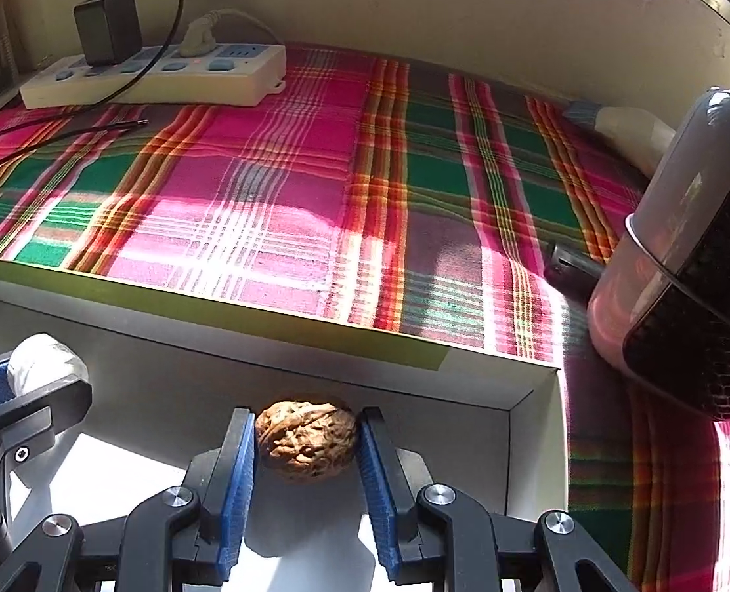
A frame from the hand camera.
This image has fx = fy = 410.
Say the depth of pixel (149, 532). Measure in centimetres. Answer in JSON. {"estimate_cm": 5.9}
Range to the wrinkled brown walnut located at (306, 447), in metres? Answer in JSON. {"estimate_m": 0.101}
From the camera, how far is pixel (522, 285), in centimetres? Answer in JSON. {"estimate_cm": 17.8}
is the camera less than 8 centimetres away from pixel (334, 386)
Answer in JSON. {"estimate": false}
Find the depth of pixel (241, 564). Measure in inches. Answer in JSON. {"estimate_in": 3.8}
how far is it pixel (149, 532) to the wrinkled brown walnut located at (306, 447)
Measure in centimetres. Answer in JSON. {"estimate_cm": 4.9}
